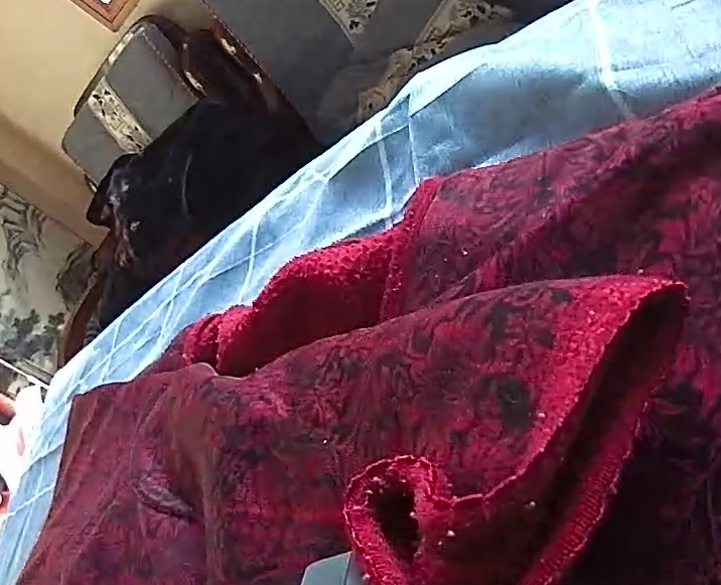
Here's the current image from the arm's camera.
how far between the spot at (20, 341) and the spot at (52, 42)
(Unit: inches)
Approx. 38.3 inches.
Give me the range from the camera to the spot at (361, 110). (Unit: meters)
Approx. 1.114 meters.
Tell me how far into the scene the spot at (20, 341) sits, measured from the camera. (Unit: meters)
Approx. 1.884 meters.
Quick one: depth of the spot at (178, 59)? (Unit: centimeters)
Approx. 137.7 centimeters.
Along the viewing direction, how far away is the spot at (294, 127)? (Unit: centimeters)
Approx. 127.1 centimeters.
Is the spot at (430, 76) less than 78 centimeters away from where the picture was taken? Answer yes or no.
Yes.
